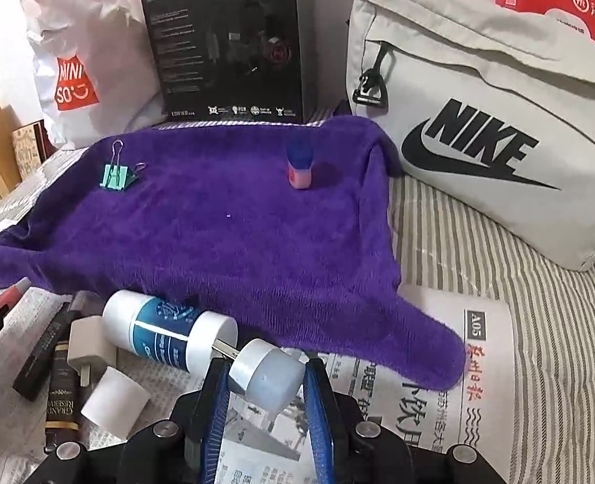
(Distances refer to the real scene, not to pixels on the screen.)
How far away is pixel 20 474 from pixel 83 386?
0.264 ft

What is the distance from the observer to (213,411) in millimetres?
77

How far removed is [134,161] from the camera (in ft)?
1.126

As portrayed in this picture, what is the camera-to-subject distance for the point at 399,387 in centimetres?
15.6

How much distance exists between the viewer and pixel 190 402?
0.271 feet

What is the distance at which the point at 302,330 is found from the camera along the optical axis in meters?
0.169

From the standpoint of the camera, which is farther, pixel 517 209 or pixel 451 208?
pixel 451 208

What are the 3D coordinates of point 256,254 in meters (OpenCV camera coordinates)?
(-0.029, 0.008, 0.228)

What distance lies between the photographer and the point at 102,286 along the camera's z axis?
0.185m

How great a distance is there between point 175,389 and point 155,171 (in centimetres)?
24.9

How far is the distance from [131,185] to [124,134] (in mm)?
90

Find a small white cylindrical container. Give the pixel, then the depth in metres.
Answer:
(269, 375), 0.106 metres

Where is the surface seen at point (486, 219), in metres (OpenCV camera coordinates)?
(0.177, -0.026, 0.266)

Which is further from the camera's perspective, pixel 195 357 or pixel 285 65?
pixel 285 65

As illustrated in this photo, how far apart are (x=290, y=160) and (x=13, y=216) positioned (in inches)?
14.85

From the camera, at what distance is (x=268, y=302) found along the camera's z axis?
6.45 inches

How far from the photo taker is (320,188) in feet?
0.931

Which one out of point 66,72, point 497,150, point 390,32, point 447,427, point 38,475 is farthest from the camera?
point 66,72
